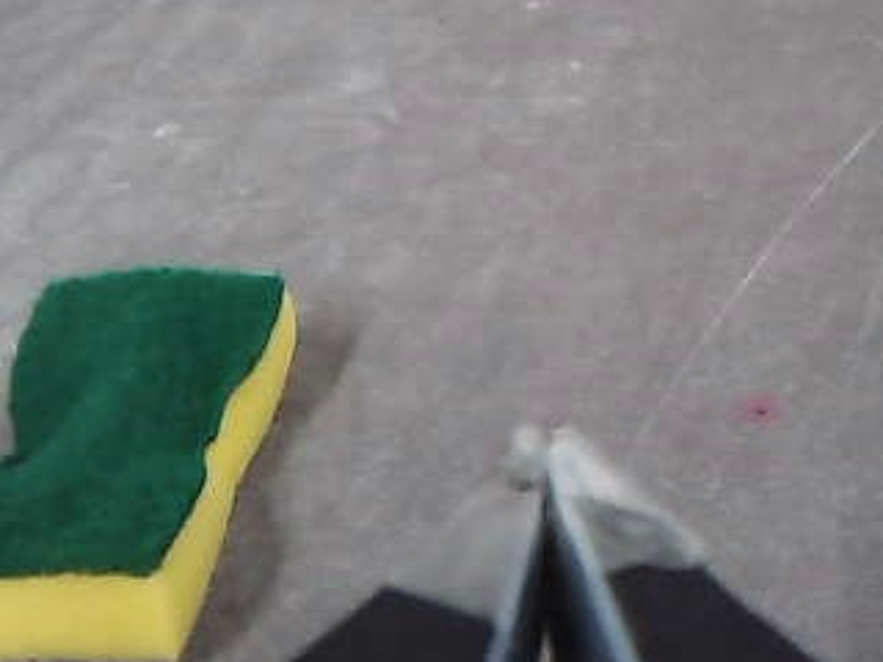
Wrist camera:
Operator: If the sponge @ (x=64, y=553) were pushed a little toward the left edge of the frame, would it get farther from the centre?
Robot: yes
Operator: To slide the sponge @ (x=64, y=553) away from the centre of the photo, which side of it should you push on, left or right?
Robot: right
